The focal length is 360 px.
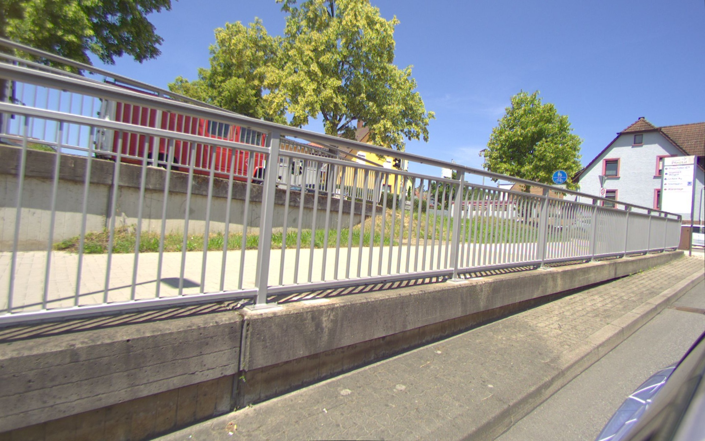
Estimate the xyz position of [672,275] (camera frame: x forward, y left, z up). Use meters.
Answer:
(8.75, -7.80, -1.36)

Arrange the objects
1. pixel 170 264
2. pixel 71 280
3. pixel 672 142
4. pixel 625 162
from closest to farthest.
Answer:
pixel 71 280
pixel 170 264
pixel 672 142
pixel 625 162

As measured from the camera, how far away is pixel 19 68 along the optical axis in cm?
173

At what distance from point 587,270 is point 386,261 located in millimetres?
3705

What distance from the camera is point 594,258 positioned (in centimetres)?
777

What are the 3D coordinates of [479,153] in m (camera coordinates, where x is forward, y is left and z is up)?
(22.98, -8.32, 3.79)

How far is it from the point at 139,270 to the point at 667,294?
27.9 feet

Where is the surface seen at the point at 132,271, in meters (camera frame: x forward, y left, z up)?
(3.93, 2.33, -0.57)

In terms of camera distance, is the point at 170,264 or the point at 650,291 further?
the point at 650,291

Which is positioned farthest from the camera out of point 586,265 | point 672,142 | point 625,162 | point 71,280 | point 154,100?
point 625,162

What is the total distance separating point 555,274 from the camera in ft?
18.5

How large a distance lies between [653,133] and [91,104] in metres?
40.8

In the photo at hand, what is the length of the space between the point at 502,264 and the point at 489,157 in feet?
59.0

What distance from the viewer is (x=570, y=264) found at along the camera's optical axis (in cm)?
618

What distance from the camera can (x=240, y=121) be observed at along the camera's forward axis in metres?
2.44

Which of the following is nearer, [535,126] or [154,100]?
[154,100]

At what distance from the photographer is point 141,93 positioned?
81.4 inches

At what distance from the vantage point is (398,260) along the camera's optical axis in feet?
19.7

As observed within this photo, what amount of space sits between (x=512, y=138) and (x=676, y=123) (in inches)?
931

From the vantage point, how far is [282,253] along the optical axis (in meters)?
6.10

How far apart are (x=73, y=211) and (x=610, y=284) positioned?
30.9 feet

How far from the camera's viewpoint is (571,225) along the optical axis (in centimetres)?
652

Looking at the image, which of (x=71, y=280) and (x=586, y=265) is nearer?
(x=71, y=280)
